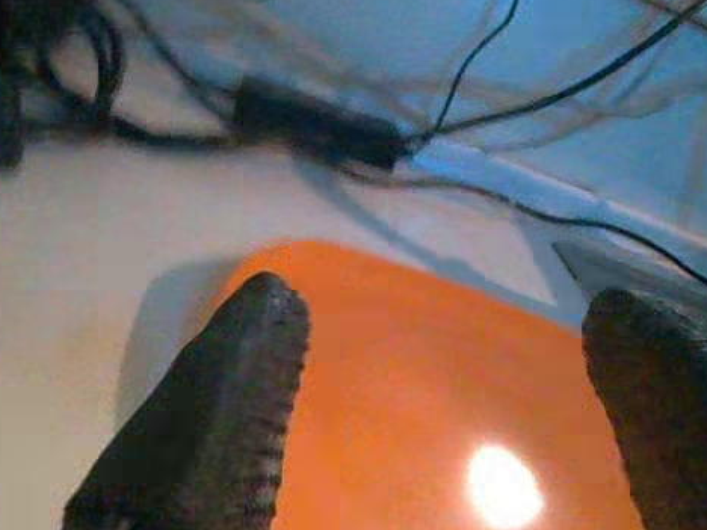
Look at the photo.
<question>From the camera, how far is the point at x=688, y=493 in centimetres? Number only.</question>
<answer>6.8</answer>
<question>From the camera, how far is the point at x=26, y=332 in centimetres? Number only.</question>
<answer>21.2</answer>
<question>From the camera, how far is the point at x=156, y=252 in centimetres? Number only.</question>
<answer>28.2</answer>
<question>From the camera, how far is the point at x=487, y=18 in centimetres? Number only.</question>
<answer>47.9</answer>
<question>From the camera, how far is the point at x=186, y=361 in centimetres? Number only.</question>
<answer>7.6</answer>
